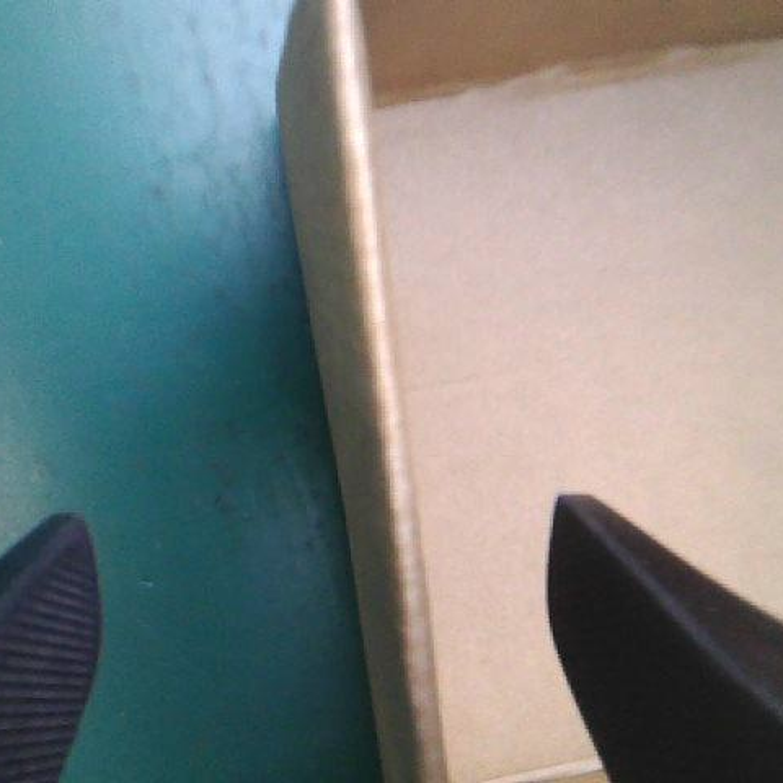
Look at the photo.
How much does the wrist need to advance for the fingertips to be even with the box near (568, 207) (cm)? 9.6
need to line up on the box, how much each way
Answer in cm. right by 6.2 and up by 3.5
